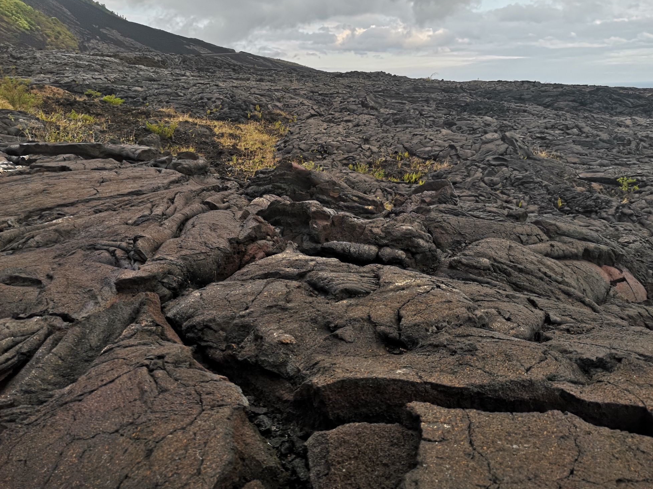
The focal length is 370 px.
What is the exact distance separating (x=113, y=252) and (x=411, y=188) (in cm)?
1226

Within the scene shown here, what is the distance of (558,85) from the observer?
39362mm

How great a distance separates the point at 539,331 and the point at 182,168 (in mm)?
11232

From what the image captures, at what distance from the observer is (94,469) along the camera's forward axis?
319cm

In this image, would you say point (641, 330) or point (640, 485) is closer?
point (640, 485)

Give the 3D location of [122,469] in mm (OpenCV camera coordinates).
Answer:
(-1735, 1919, 3161)

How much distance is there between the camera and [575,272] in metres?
8.28

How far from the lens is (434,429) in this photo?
10.8 feet

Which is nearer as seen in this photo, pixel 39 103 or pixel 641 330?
pixel 641 330

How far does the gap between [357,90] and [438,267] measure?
35911mm

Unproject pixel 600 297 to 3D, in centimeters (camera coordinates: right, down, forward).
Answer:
(600, 117, 802)

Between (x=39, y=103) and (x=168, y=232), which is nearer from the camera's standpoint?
(x=168, y=232)

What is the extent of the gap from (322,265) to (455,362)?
3.39m

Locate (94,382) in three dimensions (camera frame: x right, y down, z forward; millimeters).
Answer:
(-2540, 1513, 4077)

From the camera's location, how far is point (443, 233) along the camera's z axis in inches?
392

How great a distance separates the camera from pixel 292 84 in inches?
1597

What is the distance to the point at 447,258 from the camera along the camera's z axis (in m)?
8.87

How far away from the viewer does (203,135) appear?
70.2ft

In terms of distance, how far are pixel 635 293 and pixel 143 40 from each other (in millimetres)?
74173

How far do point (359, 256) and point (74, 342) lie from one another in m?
5.20

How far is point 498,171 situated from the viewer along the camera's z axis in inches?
737

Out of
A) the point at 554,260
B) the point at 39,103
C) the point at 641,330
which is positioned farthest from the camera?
the point at 39,103

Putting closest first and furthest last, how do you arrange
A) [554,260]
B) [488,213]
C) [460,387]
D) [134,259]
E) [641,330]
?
[460,387]
[641,330]
[134,259]
[554,260]
[488,213]
